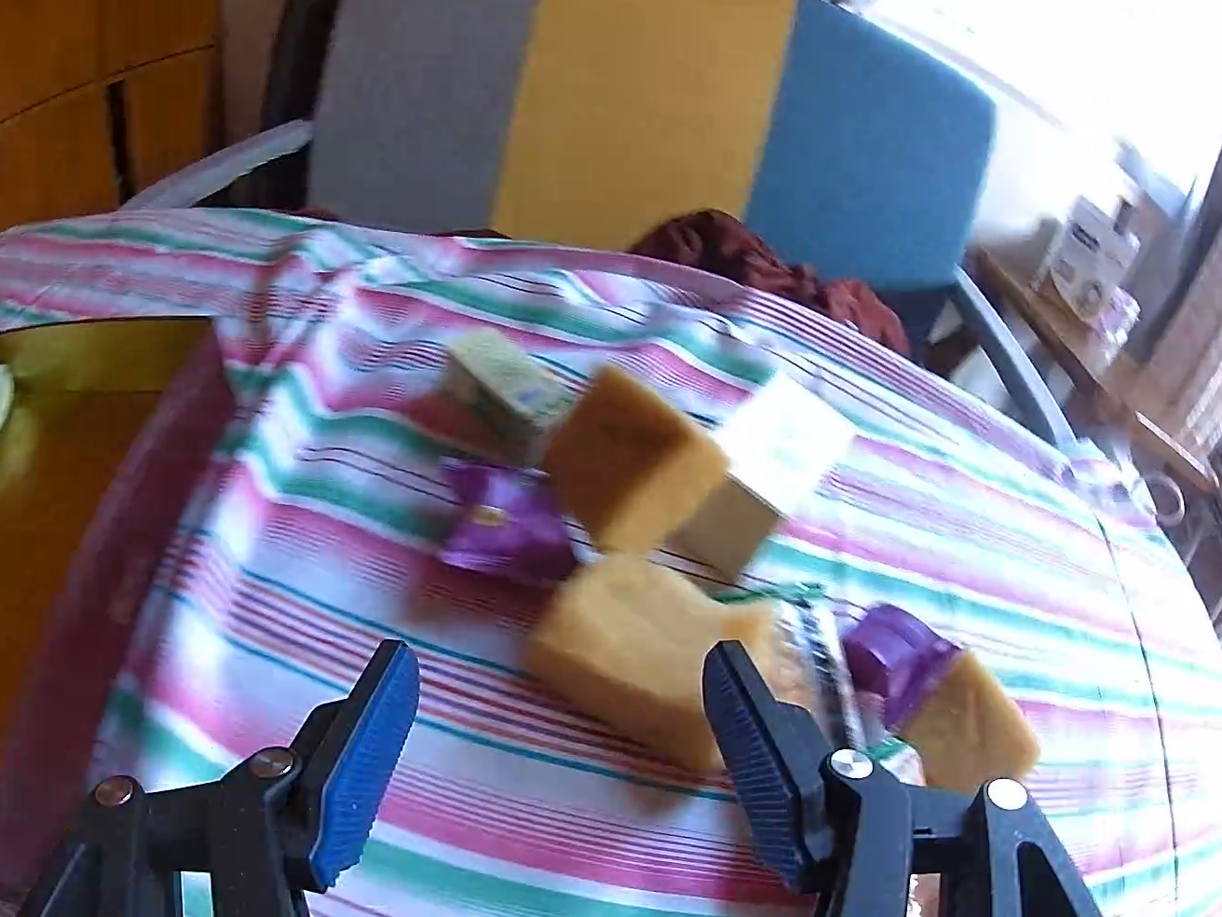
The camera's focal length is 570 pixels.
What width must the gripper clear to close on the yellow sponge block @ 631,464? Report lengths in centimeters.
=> 6.8 centimeters
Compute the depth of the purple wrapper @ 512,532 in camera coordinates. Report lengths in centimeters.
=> 21.6 centimeters
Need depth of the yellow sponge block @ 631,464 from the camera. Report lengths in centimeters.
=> 21.7 centimeters
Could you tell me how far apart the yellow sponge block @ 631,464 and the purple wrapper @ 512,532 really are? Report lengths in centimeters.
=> 5.2 centimeters
